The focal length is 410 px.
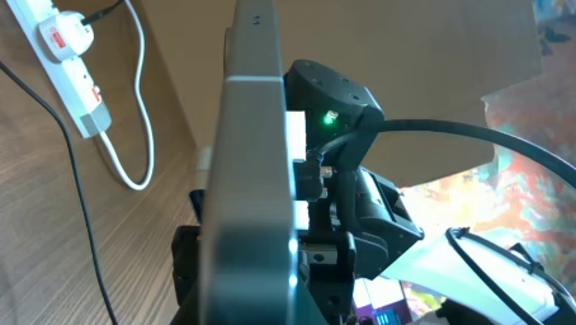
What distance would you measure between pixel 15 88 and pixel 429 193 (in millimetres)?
2273

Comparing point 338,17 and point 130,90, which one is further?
point 338,17

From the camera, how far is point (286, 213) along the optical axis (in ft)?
0.200

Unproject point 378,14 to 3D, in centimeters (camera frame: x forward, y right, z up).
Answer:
(86.6, 18.8, 31.0)

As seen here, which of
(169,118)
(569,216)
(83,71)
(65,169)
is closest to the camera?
(65,169)

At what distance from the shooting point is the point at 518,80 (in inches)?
35.90

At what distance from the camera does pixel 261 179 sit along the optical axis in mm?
65

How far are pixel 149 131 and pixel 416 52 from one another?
57.9cm

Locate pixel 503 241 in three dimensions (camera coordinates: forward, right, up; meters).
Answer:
(2.469, 1.203, -0.443)

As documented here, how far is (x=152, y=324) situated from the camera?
0.064 m

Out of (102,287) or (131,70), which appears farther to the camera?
(131,70)

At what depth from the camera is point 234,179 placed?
0.065 meters

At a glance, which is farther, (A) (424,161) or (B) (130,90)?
(A) (424,161)

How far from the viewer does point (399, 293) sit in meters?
2.324

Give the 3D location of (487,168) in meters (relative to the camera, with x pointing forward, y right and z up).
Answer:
(2.353, 1.078, -0.027)

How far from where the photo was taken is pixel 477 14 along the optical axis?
34.18 inches

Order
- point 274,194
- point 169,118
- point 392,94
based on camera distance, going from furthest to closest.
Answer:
point 392,94, point 169,118, point 274,194

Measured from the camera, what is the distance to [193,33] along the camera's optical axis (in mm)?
874

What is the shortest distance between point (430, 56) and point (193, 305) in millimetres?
915

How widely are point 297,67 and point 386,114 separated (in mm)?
707

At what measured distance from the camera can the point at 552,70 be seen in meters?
2.199

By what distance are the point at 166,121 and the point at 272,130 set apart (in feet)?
2.522

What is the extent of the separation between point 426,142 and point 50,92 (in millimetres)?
774
